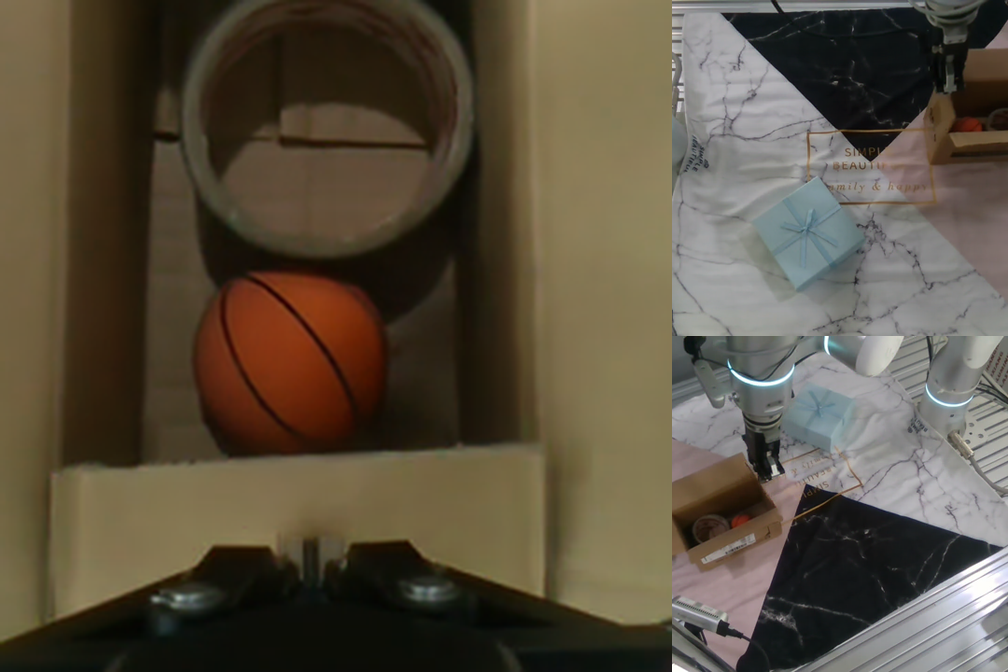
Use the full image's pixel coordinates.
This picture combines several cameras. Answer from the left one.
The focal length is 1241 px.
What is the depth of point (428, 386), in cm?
41.1
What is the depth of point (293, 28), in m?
0.418
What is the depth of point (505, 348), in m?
0.302
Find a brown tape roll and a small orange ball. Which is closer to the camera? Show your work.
Brown tape roll: at (326, 116), depth ≈ 42.0 cm
Small orange ball: at (293, 364), depth ≈ 35.8 cm
Comparison: 35.8 < 42.0
Answer: small orange ball
